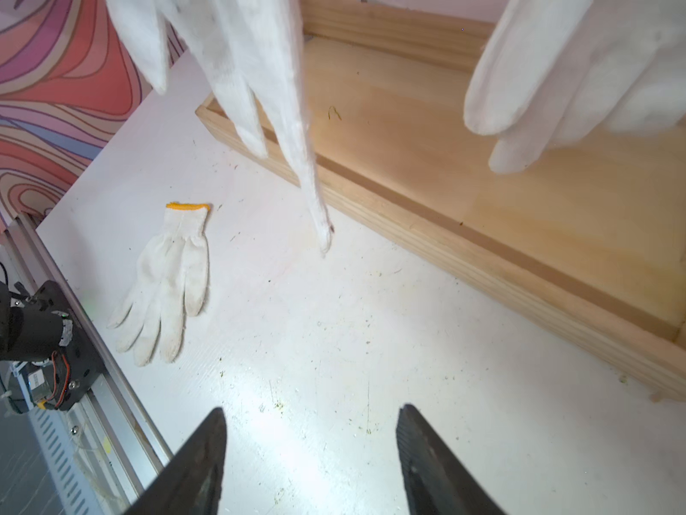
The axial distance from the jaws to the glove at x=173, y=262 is 28.6 cm.
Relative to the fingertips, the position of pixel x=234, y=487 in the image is lower.
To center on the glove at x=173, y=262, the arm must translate left.
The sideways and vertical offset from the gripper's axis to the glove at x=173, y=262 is 19.7 cm left and 9.4 cm down.
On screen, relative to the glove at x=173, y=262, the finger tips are lower.
